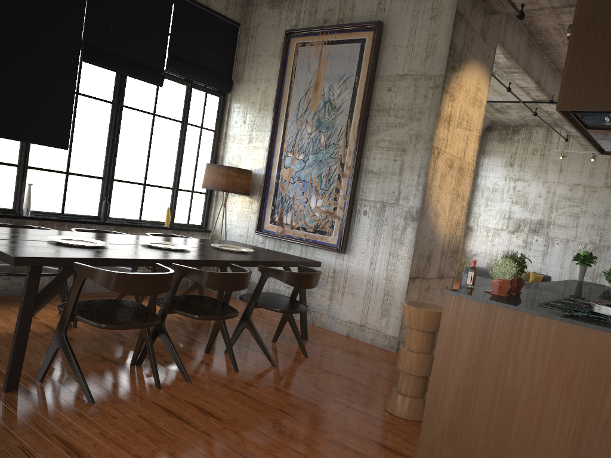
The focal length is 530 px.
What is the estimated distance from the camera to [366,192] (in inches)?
279

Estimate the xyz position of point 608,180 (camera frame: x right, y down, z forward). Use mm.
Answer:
(8712, -1886, 15186)

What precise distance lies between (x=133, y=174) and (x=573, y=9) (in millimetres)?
7107

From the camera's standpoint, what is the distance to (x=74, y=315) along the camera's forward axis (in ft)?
13.1

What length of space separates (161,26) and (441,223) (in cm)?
482

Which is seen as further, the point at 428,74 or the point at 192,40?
the point at 192,40

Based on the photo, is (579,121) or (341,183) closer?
(579,121)

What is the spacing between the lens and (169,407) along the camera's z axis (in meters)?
4.03

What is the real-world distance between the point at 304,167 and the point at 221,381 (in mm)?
3830

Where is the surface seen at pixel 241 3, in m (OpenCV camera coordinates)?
(-1.03, -3.94, 8.57)

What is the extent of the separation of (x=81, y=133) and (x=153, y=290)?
387 centimetres

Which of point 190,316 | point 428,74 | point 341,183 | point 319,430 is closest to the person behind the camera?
point 319,430

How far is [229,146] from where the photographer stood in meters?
8.73

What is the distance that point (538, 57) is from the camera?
394 inches

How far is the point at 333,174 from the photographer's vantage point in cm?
736

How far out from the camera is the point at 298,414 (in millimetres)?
4284

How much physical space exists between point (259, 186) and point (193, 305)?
368cm

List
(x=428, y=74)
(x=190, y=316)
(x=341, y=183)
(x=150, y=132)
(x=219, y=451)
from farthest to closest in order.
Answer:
1. (x=150, y=132)
2. (x=341, y=183)
3. (x=428, y=74)
4. (x=190, y=316)
5. (x=219, y=451)

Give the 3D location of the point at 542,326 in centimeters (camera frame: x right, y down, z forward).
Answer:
(145, 49, 324)

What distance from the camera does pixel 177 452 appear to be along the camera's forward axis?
337cm

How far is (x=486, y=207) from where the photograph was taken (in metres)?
17.3

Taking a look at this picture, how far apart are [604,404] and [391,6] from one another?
5.68m

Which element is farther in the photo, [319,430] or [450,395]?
[319,430]
